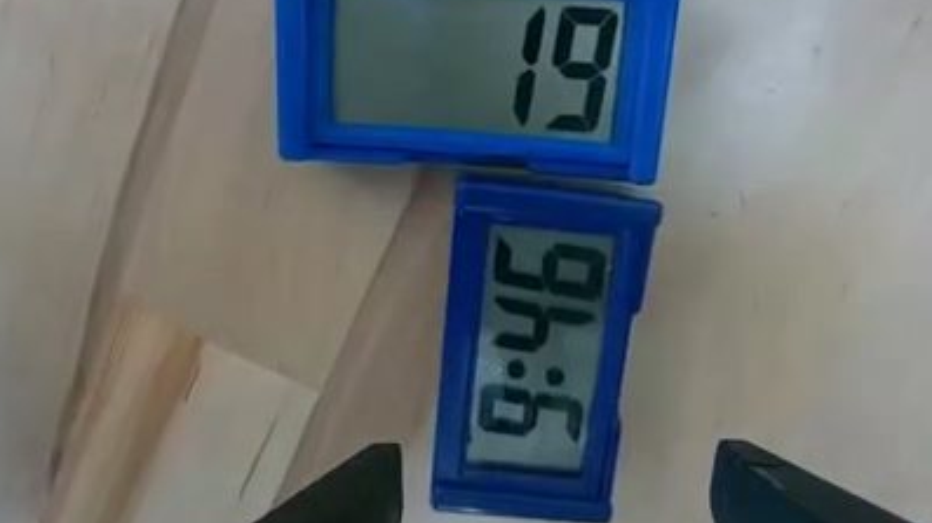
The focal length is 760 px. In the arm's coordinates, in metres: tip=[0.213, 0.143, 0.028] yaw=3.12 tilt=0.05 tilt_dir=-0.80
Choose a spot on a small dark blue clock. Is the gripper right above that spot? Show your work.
Small dark blue clock: at (550, 249)
Where the gripper would land: (554, 392)
Offset right in the picture ≈ -0.001 m
Offset up in the picture ≈ 0.027 m
Picture right, in the arm's axes = (cos(yaw), sin(yaw)) = (cos(3.12), sin(3.12)) = (-1.000, 0.022)
Picture up, in the arm's axes = (-sin(yaw), cos(yaw)) = (-0.022, -1.000)
Move = offset right * picture right + offset up * picture up = -0.001 * (-1.000, 0.022) + 0.027 * (-0.022, -1.000) = (0.000, -0.027) m
New position = tip + move = (0.213, 0.143) + (0.000, -0.027) = (0.213, 0.116) m
Distance to move = sqrt(0.000^2 + (-0.027)^2) = 0.027 m
Lined up (within 0.02 m)? 0.027 >= 0.02, so no
